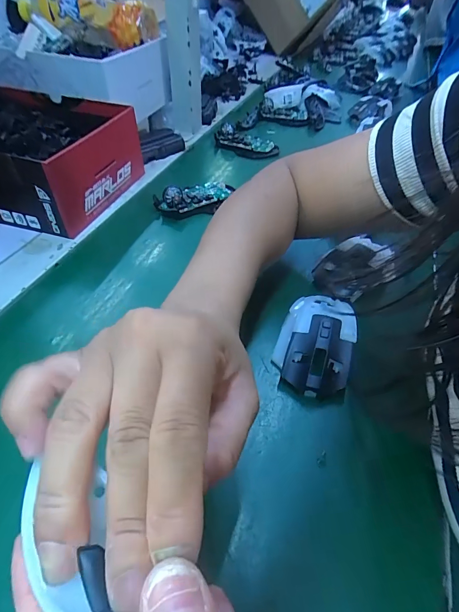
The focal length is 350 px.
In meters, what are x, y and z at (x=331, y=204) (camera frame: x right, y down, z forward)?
(0.088, -0.085, 0.305)

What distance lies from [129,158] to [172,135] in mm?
134

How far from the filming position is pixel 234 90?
799 millimetres

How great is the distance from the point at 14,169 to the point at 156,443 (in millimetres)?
400

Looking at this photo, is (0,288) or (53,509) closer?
(53,509)

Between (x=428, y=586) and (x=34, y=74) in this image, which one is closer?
(x=428, y=586)

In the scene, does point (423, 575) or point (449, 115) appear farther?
point (449, 115)

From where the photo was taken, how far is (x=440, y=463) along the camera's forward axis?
0.707 feet

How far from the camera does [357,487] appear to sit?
252 mm

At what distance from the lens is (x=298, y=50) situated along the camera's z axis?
3.301 feet

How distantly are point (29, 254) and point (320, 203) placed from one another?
32.0cm

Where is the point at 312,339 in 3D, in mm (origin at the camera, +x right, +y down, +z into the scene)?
(70, 29, 289)

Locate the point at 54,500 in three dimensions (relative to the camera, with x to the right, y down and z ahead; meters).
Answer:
(-0.053, 0.059, 0.104)

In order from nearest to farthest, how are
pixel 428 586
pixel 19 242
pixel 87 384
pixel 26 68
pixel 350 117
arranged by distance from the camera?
1. pixel 87 384
2. pixel 428 586
3. pixel 19 242
4. pixel 26 68
5. pixel 350 117

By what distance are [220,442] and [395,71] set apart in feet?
4.134

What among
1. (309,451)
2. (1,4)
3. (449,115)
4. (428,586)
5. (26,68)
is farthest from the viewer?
(1,4)

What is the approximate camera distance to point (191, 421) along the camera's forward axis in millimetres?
109

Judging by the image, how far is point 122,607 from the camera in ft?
0.320

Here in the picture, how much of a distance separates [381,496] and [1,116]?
620 mm

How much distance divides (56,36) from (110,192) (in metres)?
0.281

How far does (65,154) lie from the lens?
1.291 ft

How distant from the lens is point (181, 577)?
0.299ft

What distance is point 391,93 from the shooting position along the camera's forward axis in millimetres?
814
